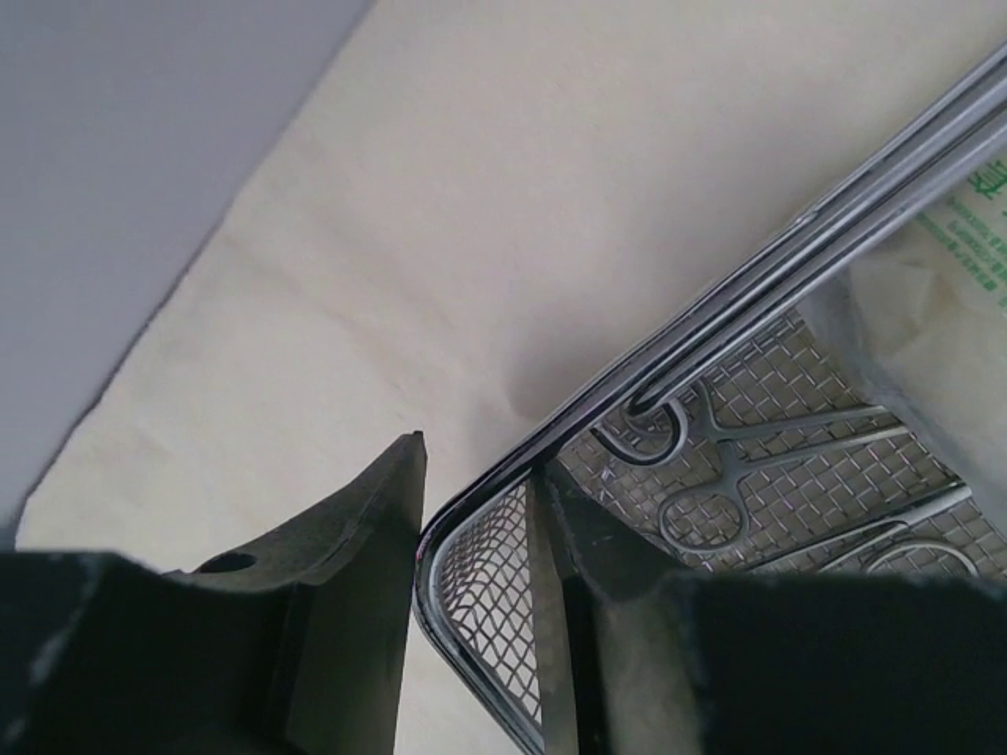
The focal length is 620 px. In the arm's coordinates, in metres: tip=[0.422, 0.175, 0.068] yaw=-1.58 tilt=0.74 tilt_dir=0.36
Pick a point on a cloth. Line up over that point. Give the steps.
Cloth: at (509, 184)
Going straight down, the gripper lands at: (534, 407)
Gap right in the image: about -0.009 m
Gap up in the image: about 0.068 m
Image right, in the arm's axes = (cos(yaw), sin(yaw)) = (cos(-1.58), sin(-1.58)) = (-0.009, -1.000)
Image up, in the arm's axes = (-sin(yaw), cos(yaw)) = (1.000, -0.009)
Move = gap right * image right + gap up * image up = -0.009 * (-0.009, -1.000) + 0.068 * (1.000, -0.009) = (0.068, 0.008) m
New position = tip + move = (0.422, 0.175) + (0.068, 0.008) = (0.490, 0.183) m
Length of the move = sqrt(0.068^2 + 0.008^2) = 0.068 m
Lined up before moving (within 0.02 m)? 0.068 >= 0.02, so no
